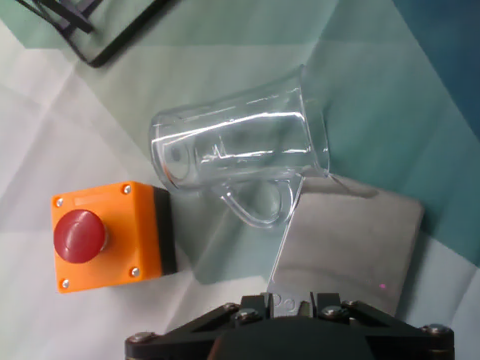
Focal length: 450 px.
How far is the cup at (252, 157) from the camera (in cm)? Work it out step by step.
Physical size: about 14.2 cm
Endpoints: (166, 186), (325, 134)
Size in pixels = sqrt((325 - 166)^2 + (186 - 134)^2) = 167 px
Depth = focal length * physical size / size in pixels = 450 * 14.2 / 167 = 38.3 cm
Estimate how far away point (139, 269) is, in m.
0.344
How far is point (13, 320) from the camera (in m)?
0.418
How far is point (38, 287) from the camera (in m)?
0.420
